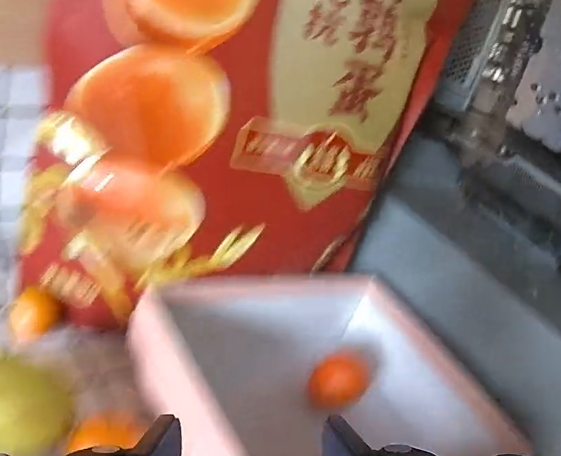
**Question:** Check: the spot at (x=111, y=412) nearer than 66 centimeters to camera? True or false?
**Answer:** True.

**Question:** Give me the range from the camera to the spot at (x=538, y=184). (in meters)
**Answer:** 0.372

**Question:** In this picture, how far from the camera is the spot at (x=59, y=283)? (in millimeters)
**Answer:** 322

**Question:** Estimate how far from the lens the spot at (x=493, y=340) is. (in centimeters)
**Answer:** 35.3

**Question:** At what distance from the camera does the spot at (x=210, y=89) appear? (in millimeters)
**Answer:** 280

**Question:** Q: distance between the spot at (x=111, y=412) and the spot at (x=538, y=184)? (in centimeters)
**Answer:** 35.2

